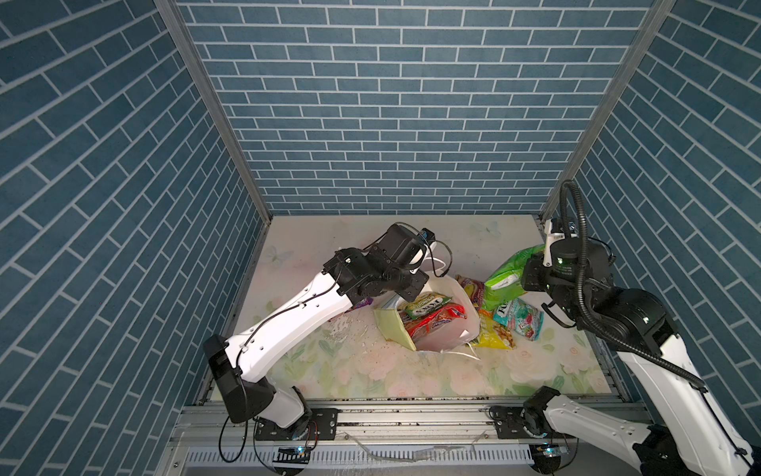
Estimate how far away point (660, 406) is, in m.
0.401
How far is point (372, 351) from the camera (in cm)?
87.7
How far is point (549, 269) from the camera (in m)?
0.528
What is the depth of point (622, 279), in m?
0.855
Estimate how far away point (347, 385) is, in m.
0.819
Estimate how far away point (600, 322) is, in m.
0.398
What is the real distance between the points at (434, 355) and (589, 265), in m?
0.576
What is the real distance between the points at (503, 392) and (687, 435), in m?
0.466
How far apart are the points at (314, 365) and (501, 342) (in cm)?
55.6
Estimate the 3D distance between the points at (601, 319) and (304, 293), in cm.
42.5
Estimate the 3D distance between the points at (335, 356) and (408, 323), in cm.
25.3
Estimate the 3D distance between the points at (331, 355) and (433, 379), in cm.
30.5
